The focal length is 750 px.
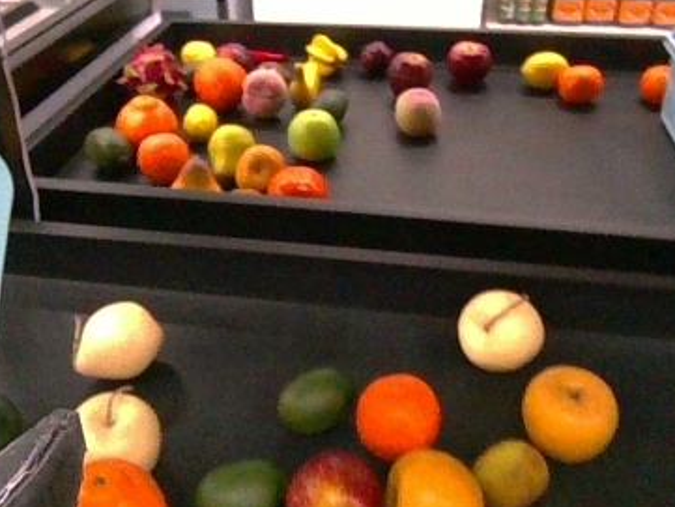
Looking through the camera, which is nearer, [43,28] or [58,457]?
[58,457]

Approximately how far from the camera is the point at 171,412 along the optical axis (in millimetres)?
773

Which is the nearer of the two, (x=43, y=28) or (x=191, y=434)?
(x=191, y=434)

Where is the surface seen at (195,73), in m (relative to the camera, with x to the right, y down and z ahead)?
(-0.279, -0.351, 1.467)

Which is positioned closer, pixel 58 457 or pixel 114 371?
pixel 58 457

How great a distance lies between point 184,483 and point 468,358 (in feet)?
1.095

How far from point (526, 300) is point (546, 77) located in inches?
34.80

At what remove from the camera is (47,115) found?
1.253 metres

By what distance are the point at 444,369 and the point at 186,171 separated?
1.672 feet

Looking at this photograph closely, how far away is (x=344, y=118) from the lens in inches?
56.67

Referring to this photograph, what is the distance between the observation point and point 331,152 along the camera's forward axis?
4.162 ft

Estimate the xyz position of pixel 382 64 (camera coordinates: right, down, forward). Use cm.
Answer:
(9.7, -41.0, 163.1)

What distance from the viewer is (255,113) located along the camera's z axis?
1.400 m

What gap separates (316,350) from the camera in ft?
2.784

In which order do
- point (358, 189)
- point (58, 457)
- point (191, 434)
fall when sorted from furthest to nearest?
1. point (358, 189)
2. point (191, 434)
3. point (58, 457)

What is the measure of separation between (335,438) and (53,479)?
66.4 centimetres

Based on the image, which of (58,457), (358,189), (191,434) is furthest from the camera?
(358,189)

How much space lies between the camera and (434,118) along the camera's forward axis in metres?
1.330

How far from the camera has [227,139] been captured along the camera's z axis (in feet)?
3.951

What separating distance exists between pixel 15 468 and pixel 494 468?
2.015 ft

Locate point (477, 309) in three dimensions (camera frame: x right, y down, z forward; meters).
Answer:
(0.151, 0.061, 0.803)

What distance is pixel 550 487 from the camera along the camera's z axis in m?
0.676

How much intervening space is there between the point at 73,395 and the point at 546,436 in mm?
494
